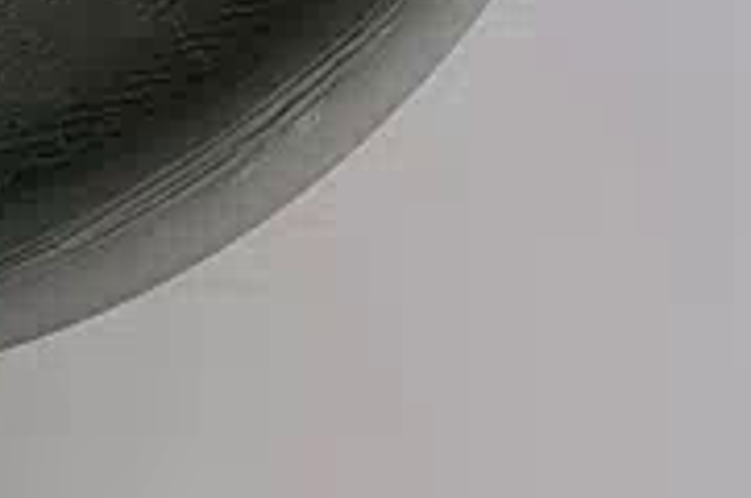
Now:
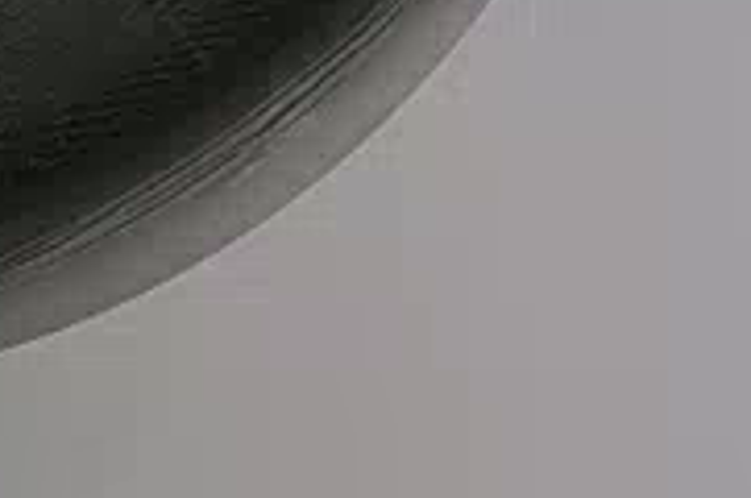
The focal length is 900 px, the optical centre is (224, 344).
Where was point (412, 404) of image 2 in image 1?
[434, 187]
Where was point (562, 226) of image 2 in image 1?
[576, 14]
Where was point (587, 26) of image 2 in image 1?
out of view
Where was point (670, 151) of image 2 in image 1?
out of view
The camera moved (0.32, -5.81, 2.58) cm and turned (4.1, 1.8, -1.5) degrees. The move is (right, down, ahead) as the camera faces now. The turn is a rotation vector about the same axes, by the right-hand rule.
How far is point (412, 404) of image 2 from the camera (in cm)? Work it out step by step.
Match in image 1: (434, 187)
Lens distortion: small
Corrected for the turn = (434, 187) rotated by (-4.1, -1.8, 1.5) degrees = (406, 259)
Shift in y = 259 - 404 = -145 px
Pixels from centre = 259 - 344 = -85 px
Depth = (focal length * move down - pixels from centre * move ahead) / shift = (900 * (-5.81) - (-85) * 2.58) / (-145) = (-5229 - (-219.3)) / (-145) = -5009.7 / (-145) = 34.5 cm
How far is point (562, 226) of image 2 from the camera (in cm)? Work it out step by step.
Match in image 1: (576, 14)
Lens distortion: small
Corrected for the turn = (576, 14) rotated by (-4.1, -1.8, 1.5) degrees = (544, 97)
Shift in y = 97 - 226 = -129 px
Pixels from centre = 97 - 344 = -247 px
Depth = (focal length * move down - pixels from centre * move ahead) / shift = (900 * (-5.81) - (-247) * 2.58) / (-129) = (-5229 - (-637.26)) / (-129) = -4591.74 / (-129) = 35.6 cm
